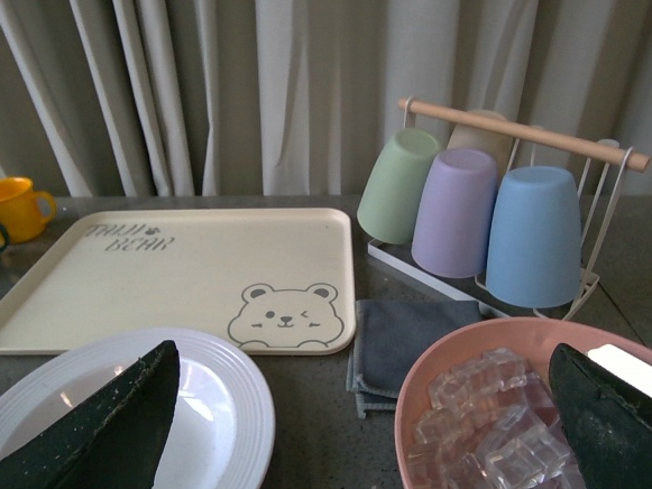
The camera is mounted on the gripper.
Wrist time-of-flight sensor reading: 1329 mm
Input: What's the range from the camera to the point at <418, 188> (centimetres)?
Output: 43.4 cm.
Input: What's the distance to the point at <502, 95> from the camera position (centimetres)?
Output: 58.8 cm.
Input: i need the depth for the point at <387, 75>
Give it in centimetres.
Output: 60.4 cm.
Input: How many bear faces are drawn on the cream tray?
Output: Just one
Input: Which object has the greater depth, the plate near <221, 431> or the point at <15, 116>?
Output: The point at <15, 116>.
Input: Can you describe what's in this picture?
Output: A dark countertop holds a white plate, a cream tray with a bear drawing, a rack of pastel cups, a folded grey cloth and a pink bowl of clear ice-like cubes, with grey curtains behind.
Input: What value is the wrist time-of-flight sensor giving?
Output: 1329 mm
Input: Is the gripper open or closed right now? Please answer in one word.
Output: Open
